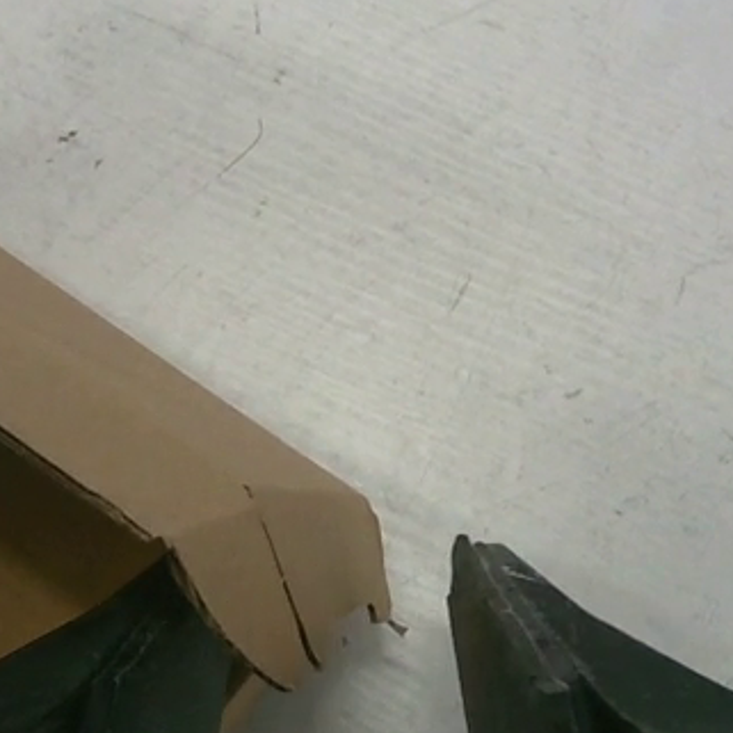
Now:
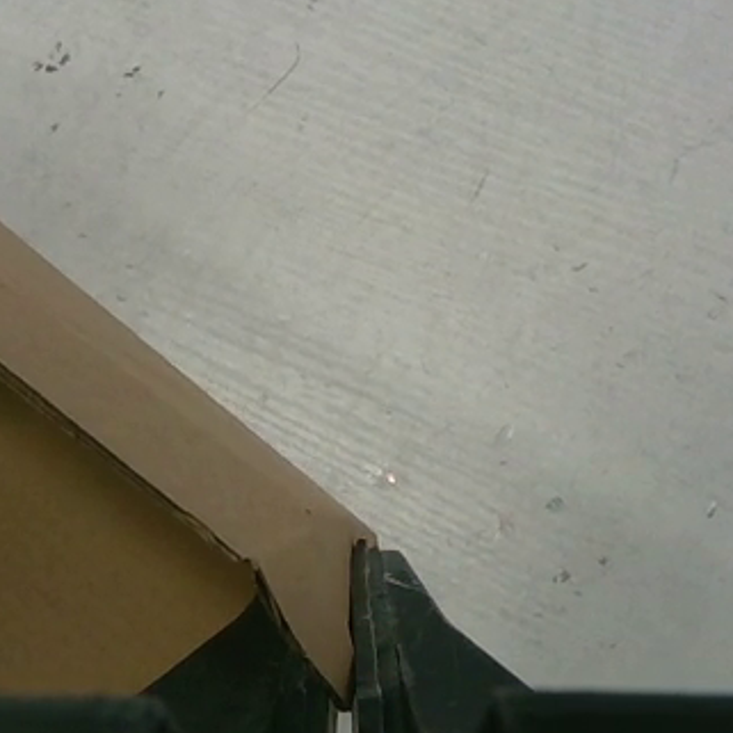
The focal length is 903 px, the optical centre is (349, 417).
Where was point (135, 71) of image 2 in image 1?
[71, 136]
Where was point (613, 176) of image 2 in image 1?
[612, 292]
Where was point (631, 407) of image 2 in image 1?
[631, 564]
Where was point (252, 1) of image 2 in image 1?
[211, 68]
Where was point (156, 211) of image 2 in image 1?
[81, 297]
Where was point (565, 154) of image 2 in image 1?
[558, 263]
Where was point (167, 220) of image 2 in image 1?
[94, 308]
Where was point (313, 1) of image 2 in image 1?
[281, 74]
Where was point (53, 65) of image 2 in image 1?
out of view
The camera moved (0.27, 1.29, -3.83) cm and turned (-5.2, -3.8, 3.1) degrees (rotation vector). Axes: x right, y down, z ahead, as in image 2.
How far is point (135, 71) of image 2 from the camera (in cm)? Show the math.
In image 1: (71, 136)
Lens distortion: small
Without the rotation = (71, 136) rotated by (5.2, 3.8, -3.1) degrees = (110, 64)
Disparity in x = 110 - 135 = -25 px
Pixels from centre = 110 - 349 = -239 px
Depth = (focal length * move right - pixels from centre * move ahead) / disparity = (903 * 0.27 - (-239) * (-3.83)) / (-25) = (243.81 - 915.37) / (-25) = -671.56 / (-25) = 26.9 cm
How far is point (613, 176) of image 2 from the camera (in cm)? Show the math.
In image 1: (612, 292)
Lens distortion: small
Without the rotation = (612, 292) rotated by (5.2, 3.8, -3.1) degrees = (674, 187)
Disparity in x = 674 - 613 = 61 px
Pixels from centre = 674 - 349 = 325 px
Depth = (focal length * move right - pixels from centre * move ahead) / disparity = (903 * 0.27 - 325 * (-3.83)) / 61 = (243.81 - (-1244.75)) / 61 = 1488.56 / 61 = 24.4 cm
